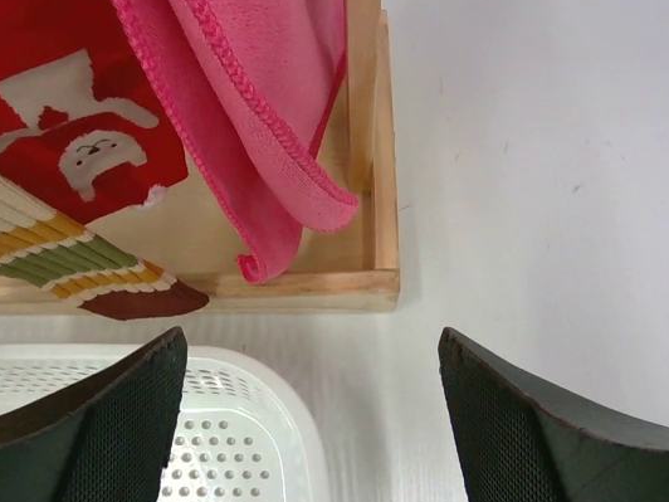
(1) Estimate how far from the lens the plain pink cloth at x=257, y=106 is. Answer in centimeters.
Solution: Around 15.6 cm.
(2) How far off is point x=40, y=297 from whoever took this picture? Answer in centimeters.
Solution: Around 32.6 cm.
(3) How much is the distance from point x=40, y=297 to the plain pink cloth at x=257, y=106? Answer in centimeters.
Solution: Around 25.7 cm.
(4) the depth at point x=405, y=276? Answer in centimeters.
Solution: Around 36.9 cm.
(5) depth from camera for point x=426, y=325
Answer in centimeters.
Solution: Around 35.5 cm.
